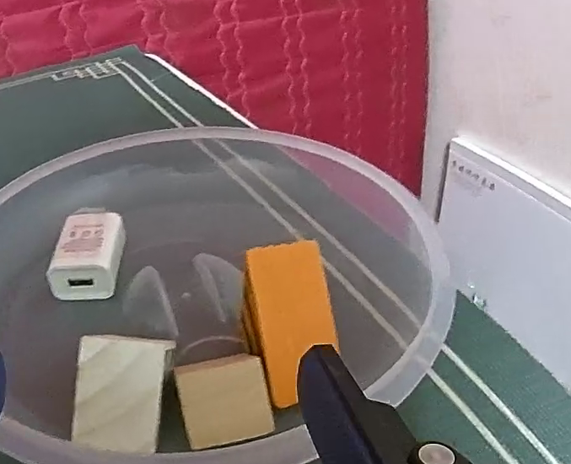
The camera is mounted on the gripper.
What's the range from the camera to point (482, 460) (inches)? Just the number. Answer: 6.7
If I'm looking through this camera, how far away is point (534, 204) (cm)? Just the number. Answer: 76.2
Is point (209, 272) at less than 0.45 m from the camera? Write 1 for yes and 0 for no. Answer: 1
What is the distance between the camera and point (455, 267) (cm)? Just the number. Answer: 97.9
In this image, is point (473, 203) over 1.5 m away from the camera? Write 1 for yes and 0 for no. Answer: 0
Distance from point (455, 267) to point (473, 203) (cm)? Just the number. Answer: 14.5
